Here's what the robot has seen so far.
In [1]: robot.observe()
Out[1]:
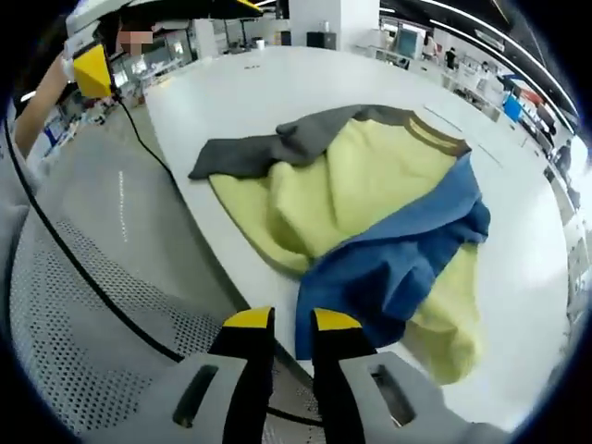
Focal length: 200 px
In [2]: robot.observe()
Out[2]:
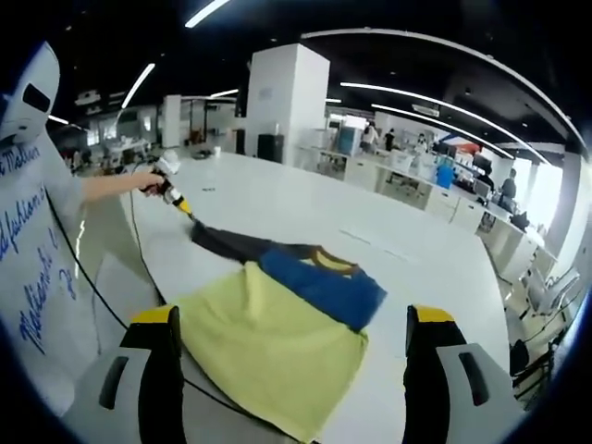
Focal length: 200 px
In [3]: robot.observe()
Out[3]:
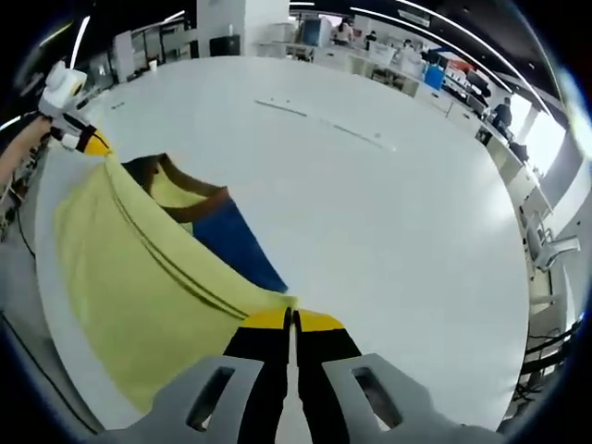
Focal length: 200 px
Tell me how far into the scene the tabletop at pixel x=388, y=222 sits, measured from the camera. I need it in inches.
Around 7.9 in.

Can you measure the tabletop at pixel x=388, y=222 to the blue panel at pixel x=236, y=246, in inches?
Around 6.4 in.

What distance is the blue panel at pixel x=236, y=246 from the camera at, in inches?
Around 6.5 in.

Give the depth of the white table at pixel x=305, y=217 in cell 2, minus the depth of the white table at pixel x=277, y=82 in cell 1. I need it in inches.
12.2 in.

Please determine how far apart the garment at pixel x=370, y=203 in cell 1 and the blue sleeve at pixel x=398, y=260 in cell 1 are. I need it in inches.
Around 3.1 in.

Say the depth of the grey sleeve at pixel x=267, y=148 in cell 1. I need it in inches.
Around 8.0 in.

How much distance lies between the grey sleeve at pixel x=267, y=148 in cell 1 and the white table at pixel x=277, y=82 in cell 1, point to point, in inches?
Around 14.8 in.

